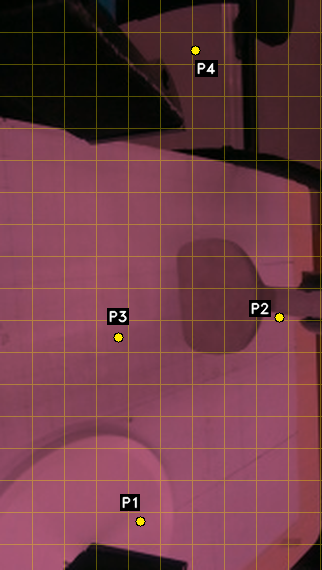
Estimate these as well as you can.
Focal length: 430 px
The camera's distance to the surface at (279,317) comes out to 57.4 cm.
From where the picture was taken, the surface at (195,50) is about 138.2 cm away.
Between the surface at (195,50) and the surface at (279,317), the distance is 113.6 cm.
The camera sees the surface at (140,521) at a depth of 39.4 cm.
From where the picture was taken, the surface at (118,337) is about 39.3 cm away.
